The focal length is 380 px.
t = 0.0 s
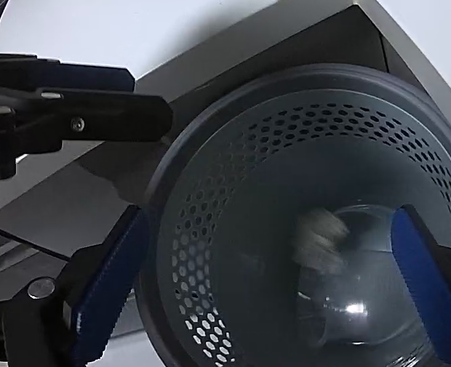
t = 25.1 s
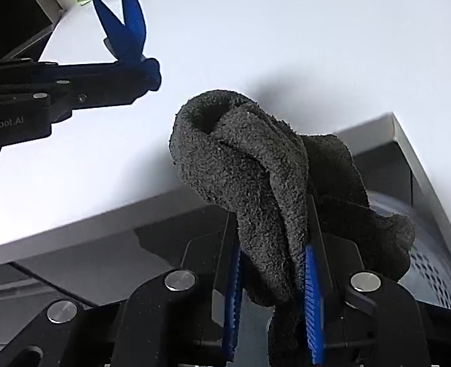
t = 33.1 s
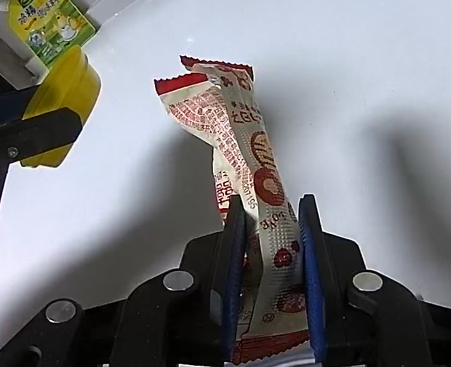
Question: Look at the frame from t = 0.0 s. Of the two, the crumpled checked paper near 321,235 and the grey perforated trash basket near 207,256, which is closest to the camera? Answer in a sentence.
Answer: The grey perforated trash basket is closer.

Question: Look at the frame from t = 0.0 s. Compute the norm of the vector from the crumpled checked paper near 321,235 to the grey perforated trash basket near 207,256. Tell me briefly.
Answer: ~15.7 cm

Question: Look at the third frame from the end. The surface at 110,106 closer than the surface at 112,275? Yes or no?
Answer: No

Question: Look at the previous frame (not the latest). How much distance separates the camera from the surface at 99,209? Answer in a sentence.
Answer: That's 33.5 cm.

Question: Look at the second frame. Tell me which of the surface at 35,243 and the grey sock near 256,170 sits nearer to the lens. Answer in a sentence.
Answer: That's the grey sock near 256,170.

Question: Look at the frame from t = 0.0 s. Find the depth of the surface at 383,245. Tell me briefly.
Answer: Estimated at 41.4 cm.

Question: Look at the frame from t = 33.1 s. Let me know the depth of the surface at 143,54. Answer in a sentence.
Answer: It's about 47.3 cm away.

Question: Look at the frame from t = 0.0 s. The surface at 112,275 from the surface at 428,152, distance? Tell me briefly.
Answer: Looks like 24.6 cm.

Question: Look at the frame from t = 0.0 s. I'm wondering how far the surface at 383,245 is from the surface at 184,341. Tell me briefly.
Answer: ~26.1 cm

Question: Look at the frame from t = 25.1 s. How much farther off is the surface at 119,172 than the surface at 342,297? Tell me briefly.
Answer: Close to 27.3 cm.

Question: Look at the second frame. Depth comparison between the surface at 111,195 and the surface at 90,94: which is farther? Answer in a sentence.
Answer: That would be the surface at 111,195.

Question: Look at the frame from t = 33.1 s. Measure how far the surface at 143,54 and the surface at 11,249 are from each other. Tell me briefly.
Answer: Just about 31.0 cm.

